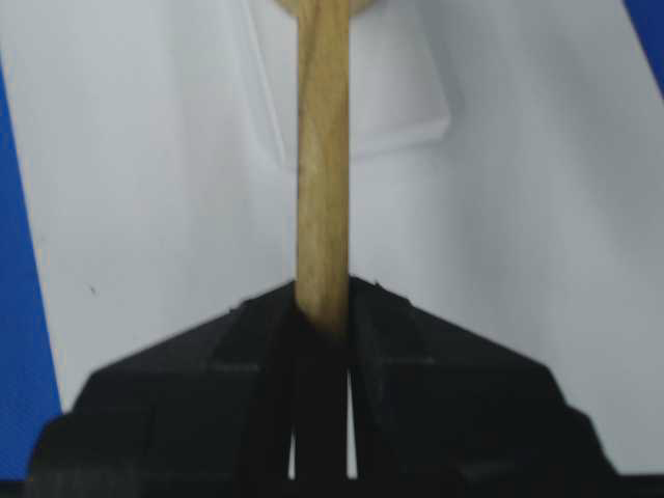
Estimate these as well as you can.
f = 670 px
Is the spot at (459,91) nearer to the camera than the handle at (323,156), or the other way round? the handle at (323,156)
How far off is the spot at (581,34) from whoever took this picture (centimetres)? about 25.8cm
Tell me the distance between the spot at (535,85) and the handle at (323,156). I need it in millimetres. about 150mm
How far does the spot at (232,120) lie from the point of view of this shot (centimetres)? about 23.9cm
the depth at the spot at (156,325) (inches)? about 8.7in
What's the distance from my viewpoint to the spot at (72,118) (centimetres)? about 23.6cm
